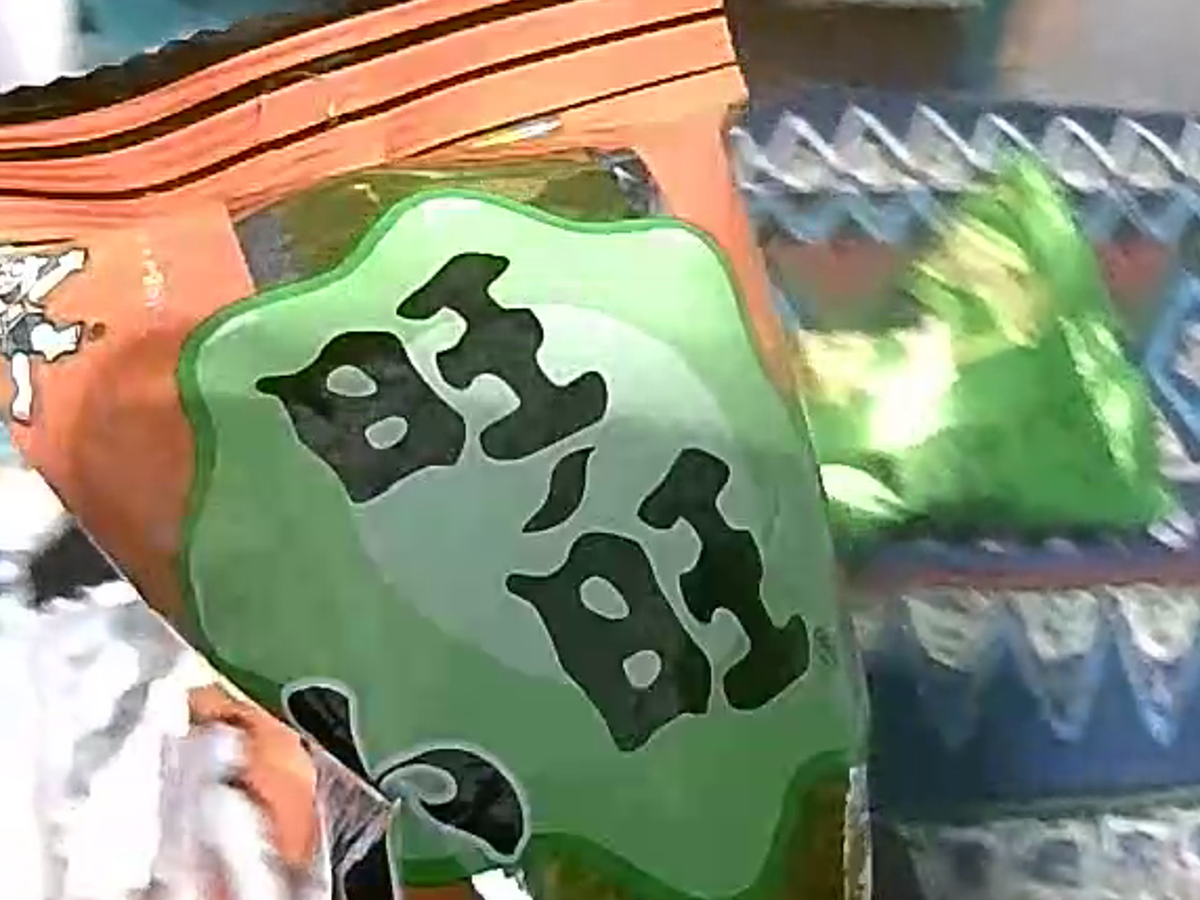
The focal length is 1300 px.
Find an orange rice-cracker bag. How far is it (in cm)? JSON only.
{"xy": [384, 324], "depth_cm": 9.4}
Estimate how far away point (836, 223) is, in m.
0.305
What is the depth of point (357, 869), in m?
0.083
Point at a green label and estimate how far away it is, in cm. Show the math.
Location: (500, 523)
Edges: (196, 630), (820, 507)
Size in pixels = sqrt((820 - 196)**2 + (630 - 507)**2) = 636 px
True size ~ 4.6 cm
Distance from the camera = focal length * true size / size in pixels = 1300 * 4.6 / 636 = 9.4 cm
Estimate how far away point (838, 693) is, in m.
0.091
